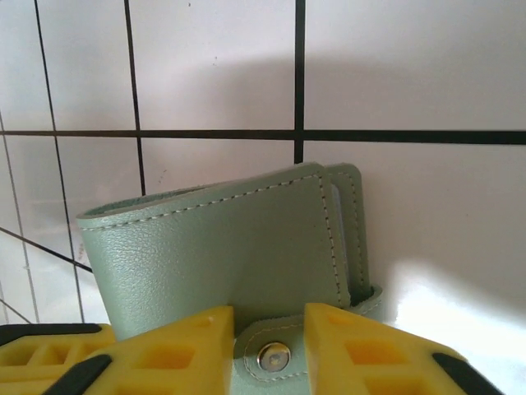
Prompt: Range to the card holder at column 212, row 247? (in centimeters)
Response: The card holder at column 212, row 247 sits about 8.8 centimetres away.

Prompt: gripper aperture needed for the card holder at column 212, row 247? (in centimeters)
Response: I'd say 4.1 centimetres.

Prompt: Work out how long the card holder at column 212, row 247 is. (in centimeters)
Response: About 8.4 centimetres, I think.

